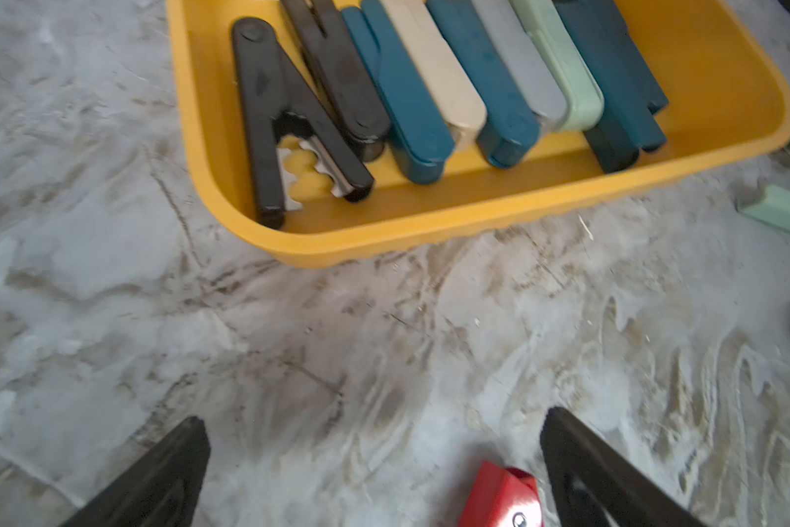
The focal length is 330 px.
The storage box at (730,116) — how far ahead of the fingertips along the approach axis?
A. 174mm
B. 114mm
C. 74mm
A. 174mm
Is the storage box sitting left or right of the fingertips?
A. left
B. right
B. right
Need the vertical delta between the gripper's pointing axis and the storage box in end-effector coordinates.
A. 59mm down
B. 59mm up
B. 59mm up
